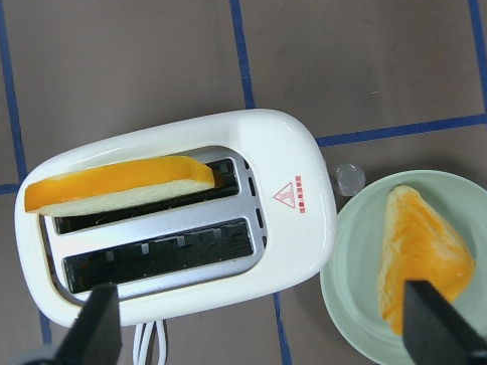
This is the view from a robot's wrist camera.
Is the width of the toaster above 6 centimeters? (yes/no)

Yes

Longest side of the toaster — how long? Use centimetres. Roughly is fine. Leave out the unit.

22

